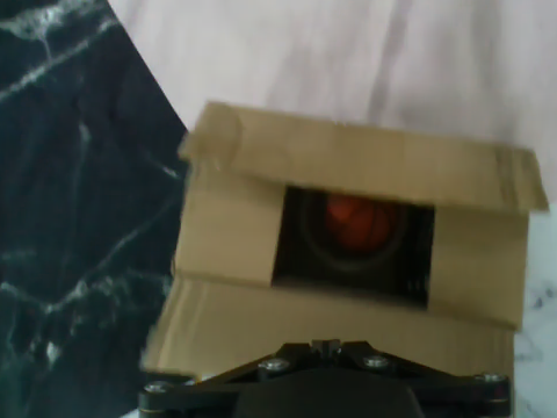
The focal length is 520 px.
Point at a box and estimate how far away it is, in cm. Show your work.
Pixel: (263, 155)
Edges: (180, 235), (524, 285)
Size in pixels = sqrt((524 - 180)^2 + (285 - 235)^2) = 348 px
Physical size: about 20.9 cm
Distance from the camera = focal length * physical size / size in pixels = 520 * 20.9 / 348 = 31.2 cm
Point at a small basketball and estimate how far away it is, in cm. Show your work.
Pixel: (361, 218)
Edges: (325, 219), (394, 229)
Size in pixels = sqrt((394 - 325)^2 + (229 - 219)^2) = 70 px
Physical size: about 5.5 cm
Distance from the camera = focal length * physical size / size in pixels = 520 * 5.5 / 70 = 40.9 cm
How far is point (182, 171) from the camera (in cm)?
45.7
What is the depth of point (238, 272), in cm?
30.8
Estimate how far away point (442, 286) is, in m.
0.320
